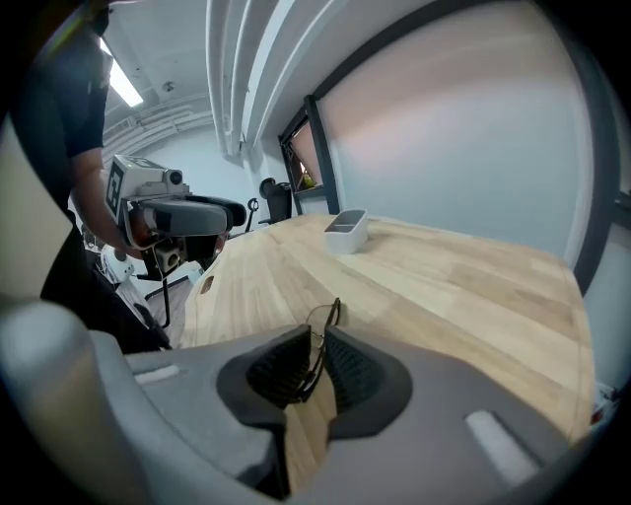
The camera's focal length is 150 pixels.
The actual distance between pixel (346, 340) and pixel (194, 257) is close to 22.1 centimeters.
In terms of distance to the camera, between pixel (320, 296) and pixel (432, 146) the larger belongs to pixel (432, 146).
Of the two, pixel (407, 191) and pixel (194, 257), the one nearest the camera is pixel (194, 257).
Of the pair pixel (346, 340) and pixel (281, 249), the one farther out is pixel (281, 249).
